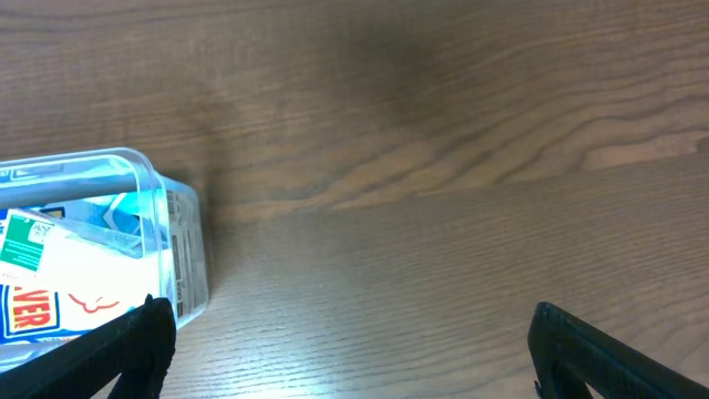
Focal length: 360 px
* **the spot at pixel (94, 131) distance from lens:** 12.4 inches
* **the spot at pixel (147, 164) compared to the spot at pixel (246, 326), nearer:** the spot at pixel (147, 164)
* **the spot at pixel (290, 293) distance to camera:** 11.9 inches
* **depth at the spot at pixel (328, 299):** 11.9 inches
